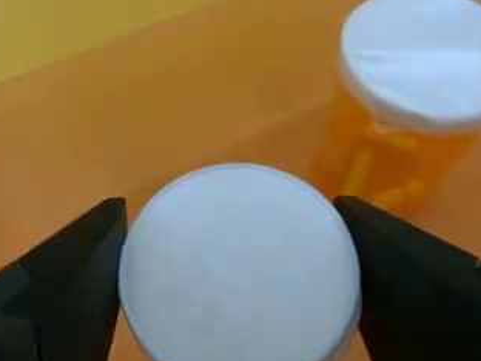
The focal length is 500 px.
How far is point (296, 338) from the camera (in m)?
0.08
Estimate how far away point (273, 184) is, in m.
0.10
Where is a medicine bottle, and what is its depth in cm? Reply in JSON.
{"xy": [241, 275], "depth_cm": 8.9}
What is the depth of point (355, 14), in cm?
13.9
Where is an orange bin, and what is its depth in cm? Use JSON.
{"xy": [224, 113], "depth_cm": 20.3}
